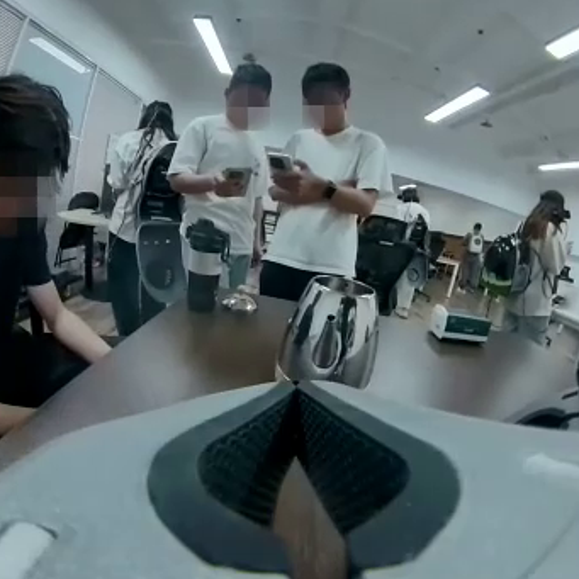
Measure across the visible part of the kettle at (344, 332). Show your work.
True span ≈ 13.5 cm
Endpoints: (287, 326), (377, 336)
Span in the image = √((377 − 287)² + (336 − 326)²) = 91 px
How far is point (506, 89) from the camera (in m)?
2.91
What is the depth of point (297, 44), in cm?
341.8
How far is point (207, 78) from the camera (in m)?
3.82
